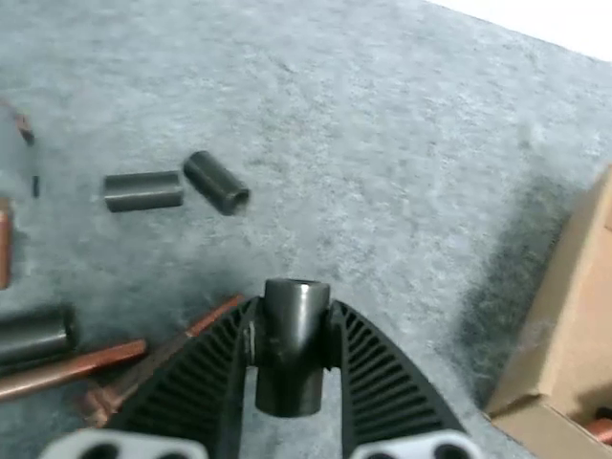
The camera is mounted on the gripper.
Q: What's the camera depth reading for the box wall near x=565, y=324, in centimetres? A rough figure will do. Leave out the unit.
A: 16
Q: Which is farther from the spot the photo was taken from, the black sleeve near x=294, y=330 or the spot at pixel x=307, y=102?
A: spot at pixel x=307, y=102
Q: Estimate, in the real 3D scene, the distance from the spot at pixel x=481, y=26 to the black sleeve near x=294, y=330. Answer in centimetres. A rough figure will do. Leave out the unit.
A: 35
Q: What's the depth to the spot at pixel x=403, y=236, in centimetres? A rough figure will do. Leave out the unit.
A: 22
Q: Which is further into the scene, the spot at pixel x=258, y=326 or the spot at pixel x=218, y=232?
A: spot at pixel x=218, y=232
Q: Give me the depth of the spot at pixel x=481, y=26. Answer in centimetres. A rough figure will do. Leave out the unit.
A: 37
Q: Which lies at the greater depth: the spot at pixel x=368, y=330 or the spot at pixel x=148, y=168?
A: spot at pixel x=148, y=168
